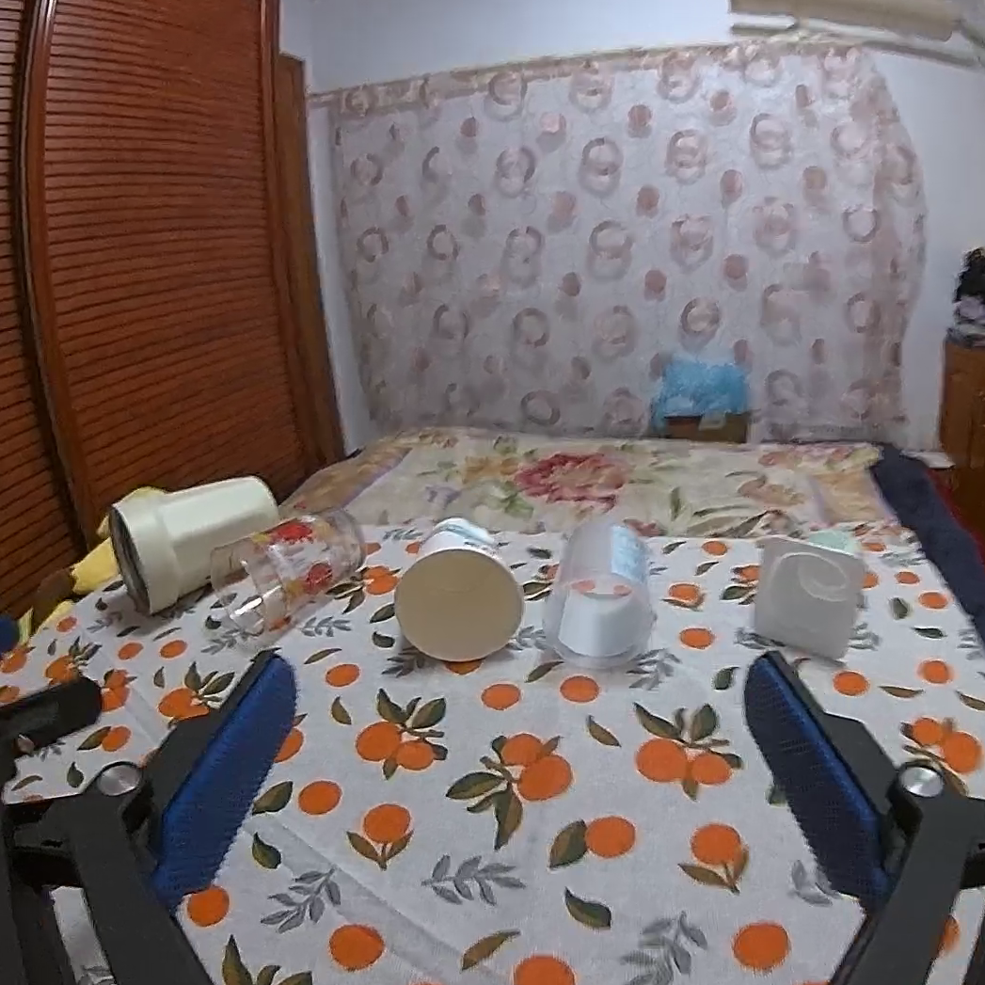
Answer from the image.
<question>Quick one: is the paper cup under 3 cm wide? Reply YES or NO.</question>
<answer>NO.</answer>
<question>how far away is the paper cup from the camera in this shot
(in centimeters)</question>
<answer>Estimated at 31.2 cm.</answer>
